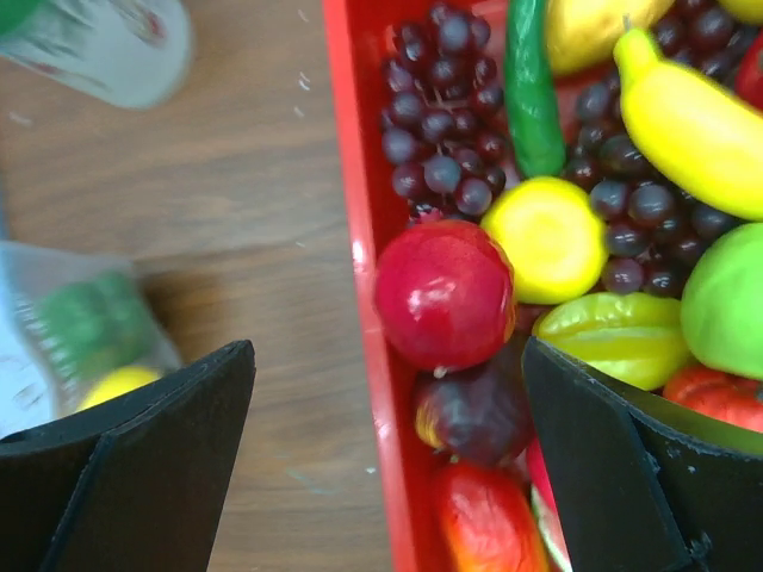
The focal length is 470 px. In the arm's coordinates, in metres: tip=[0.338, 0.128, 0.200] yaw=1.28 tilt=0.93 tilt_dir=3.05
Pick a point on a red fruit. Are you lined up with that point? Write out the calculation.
Red fruit: at (444, 293)
Spot straight below the gripper: (427, 336)
Gap right in the picture ≈ 0.009 m
Gap up in the picture ≈ 0.019 m
Picture right, in the arm's axes = (cos(yaw), sin(yaw)) = (cos(1.28), sin(1.28)) = (0.287, 0.958)
Picture up, in the arm's axes = (-sin(yaw), cos(yaw)) = (-0.958, 0.287)
Move = gap right × picture right + gap up × picture up = 0.009 × (0.287, 0.958) + 0.019 × (-0.958, 0.287) = (-0.016, 0.014) m
Target = tip + move = (0.338, 0.128) + (-0.016, 0.014) = (0.322, 0.142) m
Length of the move = √((-0.016)² + 0.014²) = 0.021 m
Lined up (within 0.02 m)? 0.021 ≥ 0.02, so no
